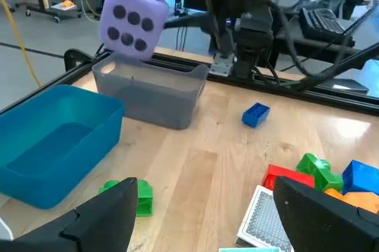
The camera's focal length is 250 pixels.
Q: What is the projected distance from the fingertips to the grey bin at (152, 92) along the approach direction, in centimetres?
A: Looks like 32.6 cm.
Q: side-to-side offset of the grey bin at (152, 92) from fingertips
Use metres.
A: Looks like 0.059 m left.
